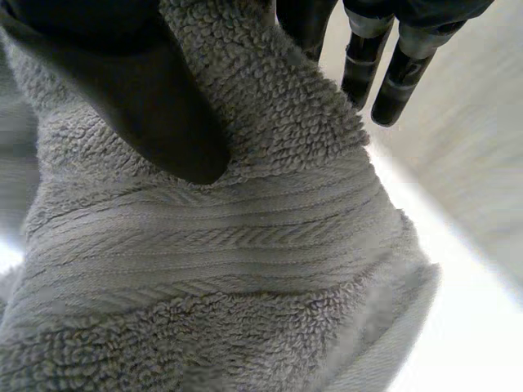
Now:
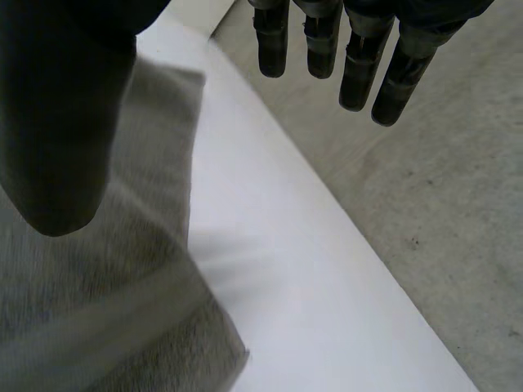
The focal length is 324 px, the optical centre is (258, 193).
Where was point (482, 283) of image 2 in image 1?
out of view
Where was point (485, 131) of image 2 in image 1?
out of view
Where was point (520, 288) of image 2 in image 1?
out of view
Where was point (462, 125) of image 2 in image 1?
out of view
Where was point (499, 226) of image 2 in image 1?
out of view
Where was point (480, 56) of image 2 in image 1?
out of view
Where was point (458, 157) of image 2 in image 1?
out of view
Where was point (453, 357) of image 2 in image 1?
out of view
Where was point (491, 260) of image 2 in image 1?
out of view
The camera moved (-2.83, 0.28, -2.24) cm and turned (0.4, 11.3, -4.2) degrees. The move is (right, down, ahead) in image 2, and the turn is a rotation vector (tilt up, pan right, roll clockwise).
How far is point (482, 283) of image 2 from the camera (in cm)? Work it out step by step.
Match in image 1: out of view, so can't triangulate
Depth ≈ 55.8 cm
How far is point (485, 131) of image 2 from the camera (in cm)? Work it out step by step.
Match in image 1: out of view, so can't triangulate
Depth ≈ 56.1 cm
